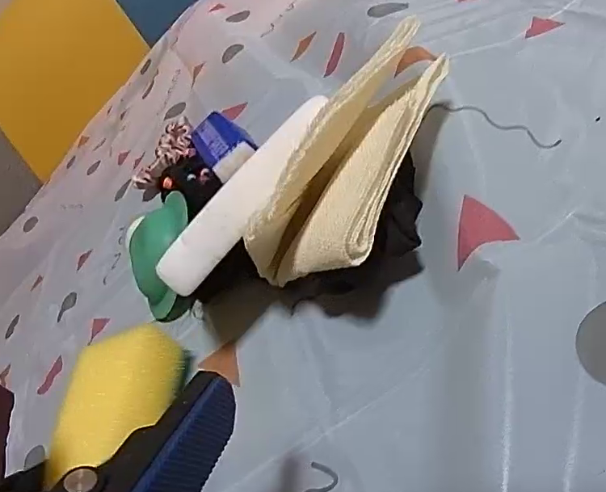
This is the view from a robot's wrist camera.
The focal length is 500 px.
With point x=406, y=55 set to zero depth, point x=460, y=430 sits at -13.3 centimeters.
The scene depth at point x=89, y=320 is 35.7 centimeters.
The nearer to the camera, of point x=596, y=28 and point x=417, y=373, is point x=417, y=373.
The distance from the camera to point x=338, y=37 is 37.3 centimeters.
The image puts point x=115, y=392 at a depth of 21.1 centimeters.
